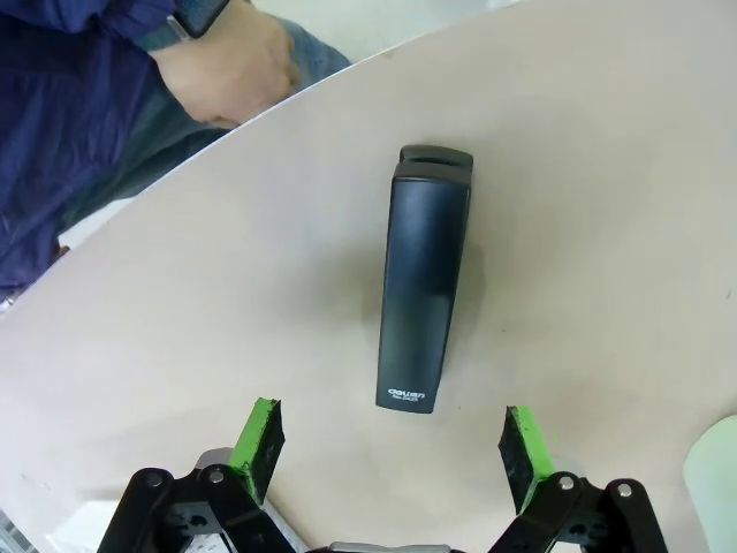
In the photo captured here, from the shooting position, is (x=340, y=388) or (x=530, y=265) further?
(x=340, y=388)

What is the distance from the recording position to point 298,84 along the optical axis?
0.267 m

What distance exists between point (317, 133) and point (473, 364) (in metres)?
0.141

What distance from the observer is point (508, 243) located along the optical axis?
7.43 inches

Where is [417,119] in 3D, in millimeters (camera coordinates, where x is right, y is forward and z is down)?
(21, 178, -76)

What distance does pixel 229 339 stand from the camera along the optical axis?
234 millimetres

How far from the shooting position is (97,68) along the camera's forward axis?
0.166 metres

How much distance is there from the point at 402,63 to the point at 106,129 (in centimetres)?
17.1

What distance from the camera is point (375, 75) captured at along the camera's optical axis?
174 mm

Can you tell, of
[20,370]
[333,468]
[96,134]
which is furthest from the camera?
[20,370]

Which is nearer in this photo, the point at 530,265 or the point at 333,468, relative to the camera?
the point at 530,265

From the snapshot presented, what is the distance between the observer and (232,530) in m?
0.078

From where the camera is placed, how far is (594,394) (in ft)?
0.677

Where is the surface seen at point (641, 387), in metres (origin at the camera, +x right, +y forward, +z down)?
(0.157, 0.200, 0.058)

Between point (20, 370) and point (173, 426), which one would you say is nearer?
point (173, 426)

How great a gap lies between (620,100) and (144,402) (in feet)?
1.150

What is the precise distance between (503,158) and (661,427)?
19.4cm

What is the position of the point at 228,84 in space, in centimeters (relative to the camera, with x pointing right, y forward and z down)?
(-8.3, 21.6, -11.8)

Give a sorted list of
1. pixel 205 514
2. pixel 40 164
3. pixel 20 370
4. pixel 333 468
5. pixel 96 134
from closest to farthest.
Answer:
1. pixel 205 514
2. pixel 40 164
3. pixel 96 134
4. pixel 333 468
5. pixel 20 370

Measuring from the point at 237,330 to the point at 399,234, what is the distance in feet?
0.419

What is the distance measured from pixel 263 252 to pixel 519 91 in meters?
0.149

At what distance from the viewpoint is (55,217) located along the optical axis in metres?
0.228

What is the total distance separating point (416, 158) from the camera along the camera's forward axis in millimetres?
167
